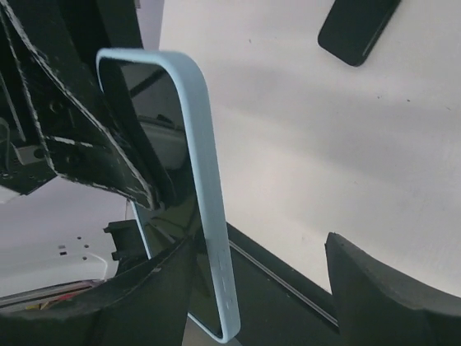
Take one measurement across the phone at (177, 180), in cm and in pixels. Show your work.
Actual size ≈ 14.2 cm
Opposite edges: (143, 50), (221, 342)
Size in the image = √((221 − 143)² + (342 − 50)²) = 302 px
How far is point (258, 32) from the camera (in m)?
0.44
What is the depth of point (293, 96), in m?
0.40
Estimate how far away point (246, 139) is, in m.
0.47
